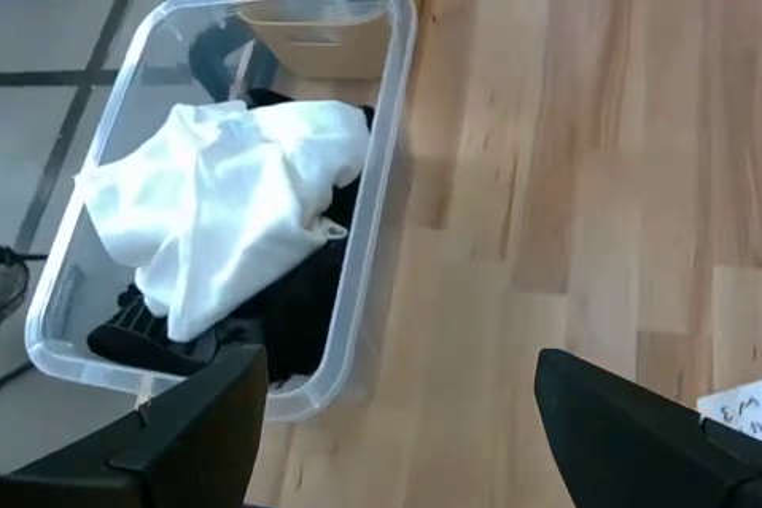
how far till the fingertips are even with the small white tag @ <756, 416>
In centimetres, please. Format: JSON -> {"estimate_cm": 15.9}
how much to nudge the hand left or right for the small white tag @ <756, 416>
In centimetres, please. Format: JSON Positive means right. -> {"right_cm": 22.2}
